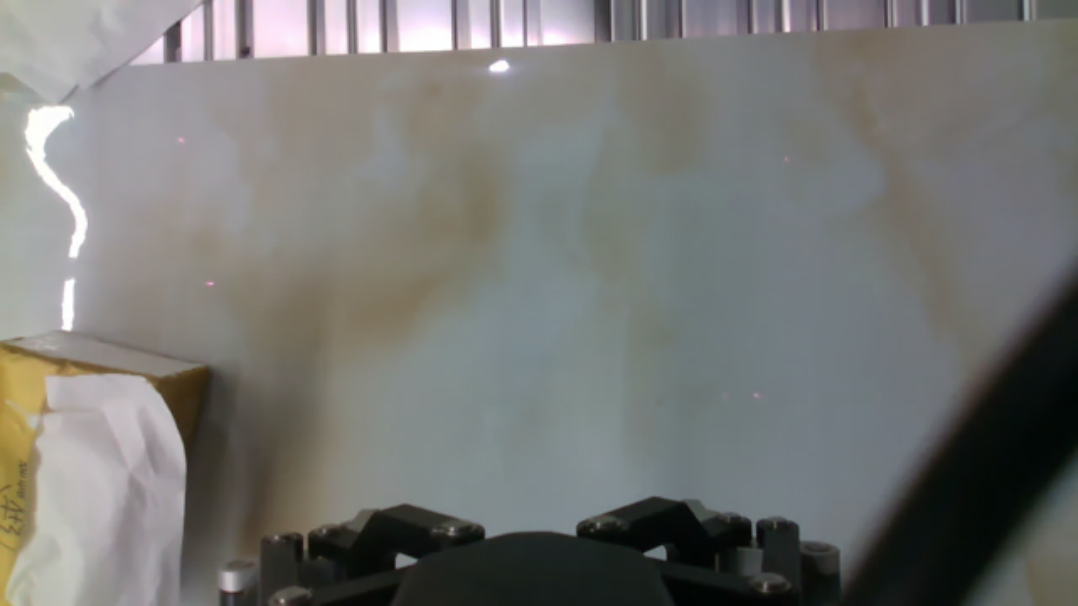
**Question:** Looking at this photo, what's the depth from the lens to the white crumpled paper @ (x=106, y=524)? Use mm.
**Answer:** Approximately 364 millimeters

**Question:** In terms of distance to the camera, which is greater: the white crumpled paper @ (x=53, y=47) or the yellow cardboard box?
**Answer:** The white crumpled paper

